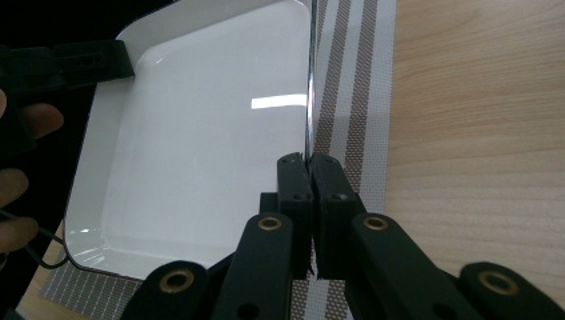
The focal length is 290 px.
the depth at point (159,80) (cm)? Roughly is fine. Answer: 20 cm or so.
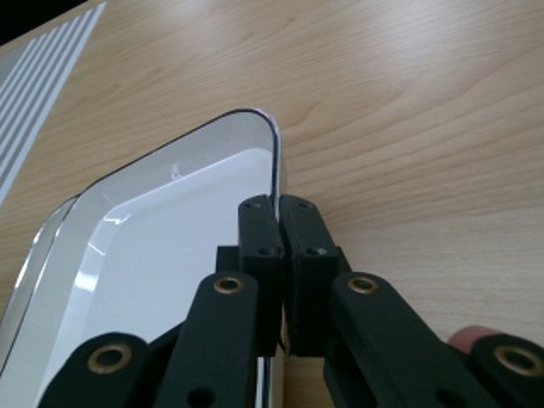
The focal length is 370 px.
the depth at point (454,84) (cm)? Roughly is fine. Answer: 18 cm or so.
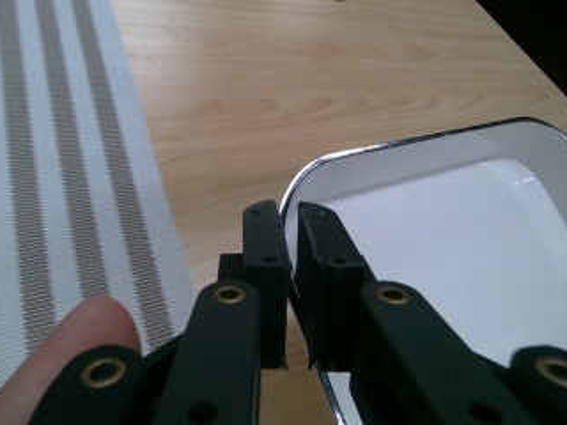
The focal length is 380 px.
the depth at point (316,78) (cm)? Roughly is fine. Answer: 31 cm or so.
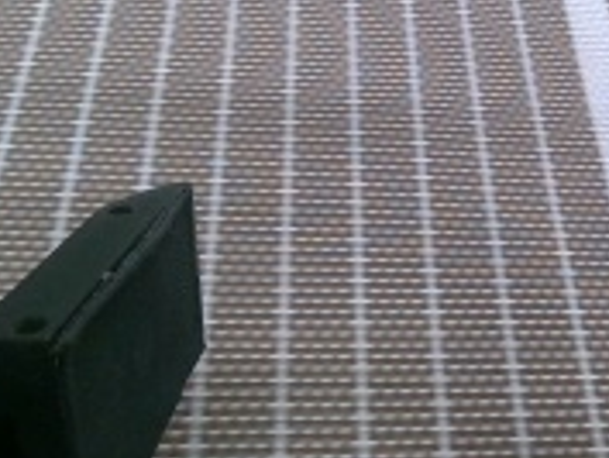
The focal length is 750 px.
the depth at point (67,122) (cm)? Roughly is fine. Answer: 15 cm or so.
